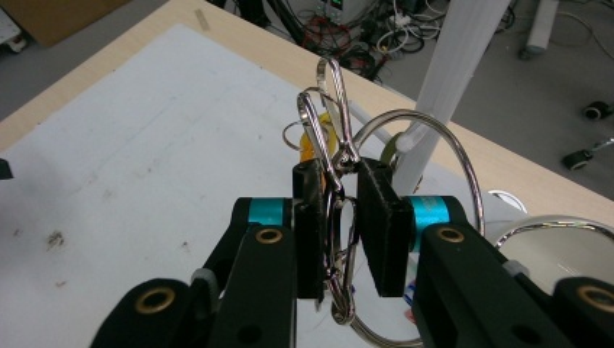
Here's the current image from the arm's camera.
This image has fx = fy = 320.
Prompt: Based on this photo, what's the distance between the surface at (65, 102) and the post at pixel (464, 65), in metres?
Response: 0.558 m

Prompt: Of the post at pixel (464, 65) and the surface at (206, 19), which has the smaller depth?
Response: the post at pixel (464, 65)

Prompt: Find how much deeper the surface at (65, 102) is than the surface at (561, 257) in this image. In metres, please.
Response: 0.233 m

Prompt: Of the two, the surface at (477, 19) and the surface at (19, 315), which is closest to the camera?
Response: the surface at (477, 19)

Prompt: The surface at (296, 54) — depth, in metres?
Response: 0.488 m

